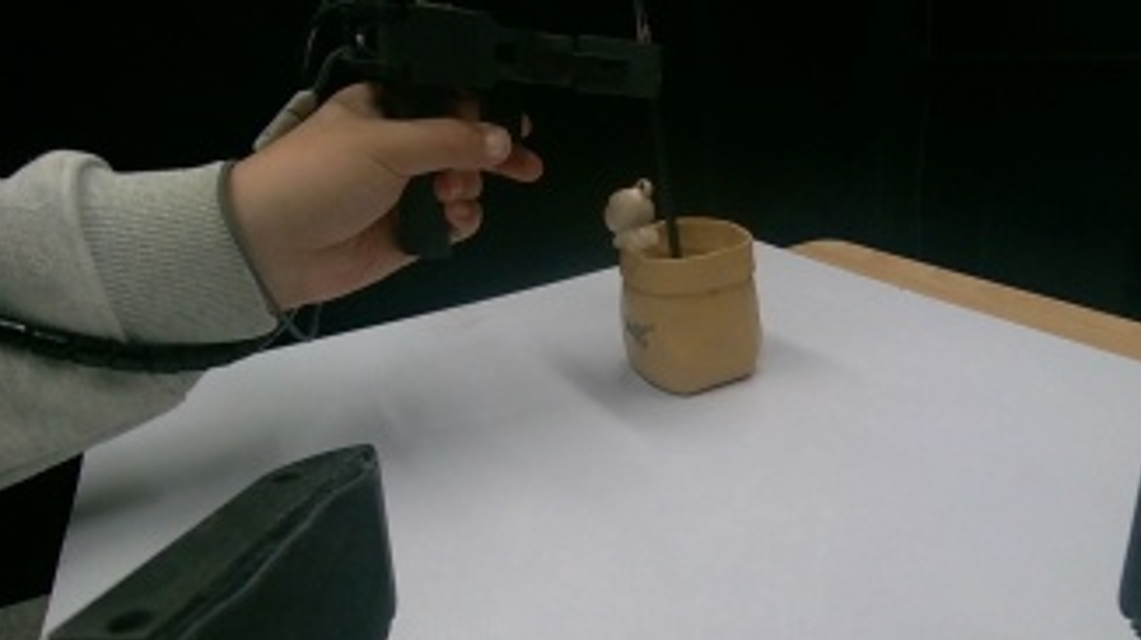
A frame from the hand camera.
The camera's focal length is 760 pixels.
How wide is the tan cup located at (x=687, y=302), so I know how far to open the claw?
roughly 72 millimeters
